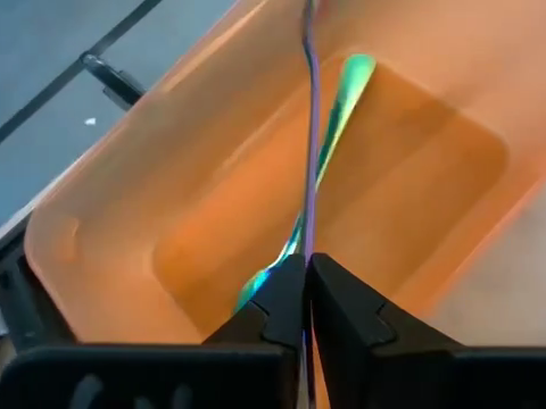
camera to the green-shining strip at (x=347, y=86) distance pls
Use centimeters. The camera is 19.9 cm from the green-shining strip at (x=347, y=86).
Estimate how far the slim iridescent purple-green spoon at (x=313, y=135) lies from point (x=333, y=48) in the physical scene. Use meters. Estimated: 0.059 m.
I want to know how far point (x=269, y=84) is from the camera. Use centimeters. 19.0 cm from the camera.
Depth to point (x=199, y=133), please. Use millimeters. It's roughly 184 mm from the lens.
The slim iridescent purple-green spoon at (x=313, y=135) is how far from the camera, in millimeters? Depth: 193 mm.
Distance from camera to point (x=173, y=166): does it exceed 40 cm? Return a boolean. false
